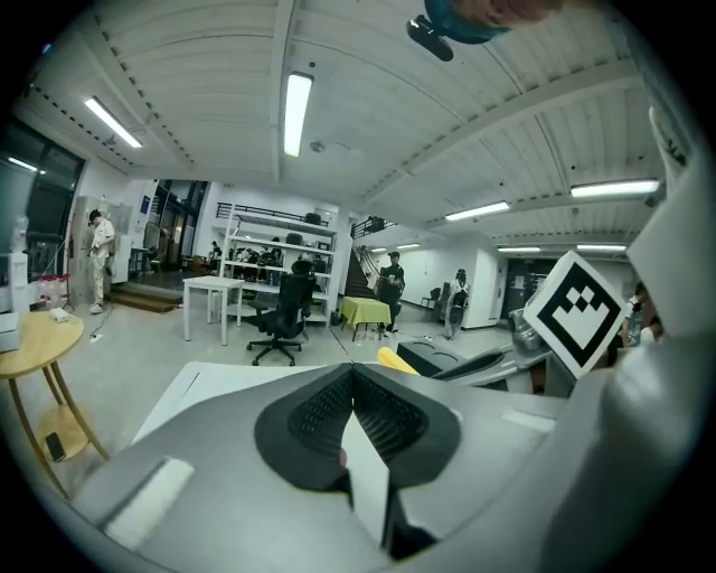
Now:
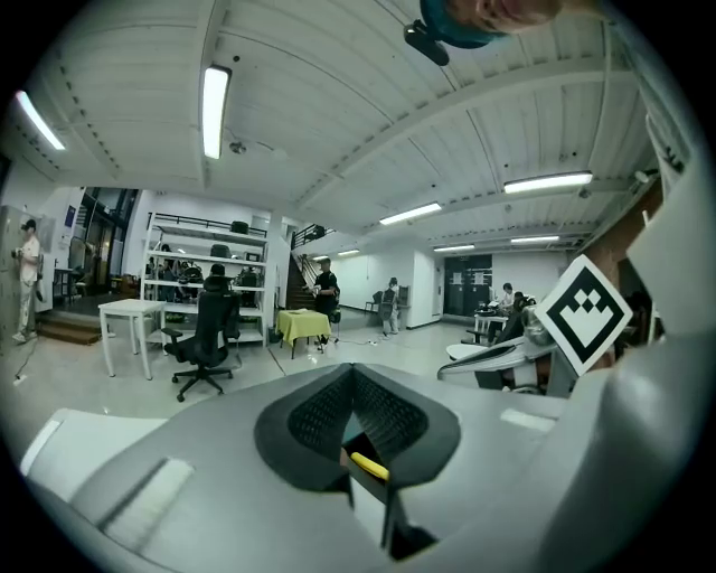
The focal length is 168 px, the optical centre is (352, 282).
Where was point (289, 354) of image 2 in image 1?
[350, 336]
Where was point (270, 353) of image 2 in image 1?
[332, 333]
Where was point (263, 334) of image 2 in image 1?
[326, 316]
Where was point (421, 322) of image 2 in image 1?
[477, 324]
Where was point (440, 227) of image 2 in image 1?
[505, 226]
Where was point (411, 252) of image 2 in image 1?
[474, 250]
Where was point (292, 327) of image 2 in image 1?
[357, 312]
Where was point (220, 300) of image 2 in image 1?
[303, 282]
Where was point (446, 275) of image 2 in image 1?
[508, 278]
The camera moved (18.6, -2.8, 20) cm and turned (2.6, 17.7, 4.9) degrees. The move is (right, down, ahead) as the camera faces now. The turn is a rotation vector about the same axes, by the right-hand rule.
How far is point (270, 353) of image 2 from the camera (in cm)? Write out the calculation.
Same point in image 1: (332, 333)
Lens distortion: too large to triangulate
Depth ≈ 237.8 cm
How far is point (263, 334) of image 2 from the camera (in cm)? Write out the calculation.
Same point in image 1: (326, 316)
Lens distortion: too large to triangulate
Depth ≈ 267.8 cm
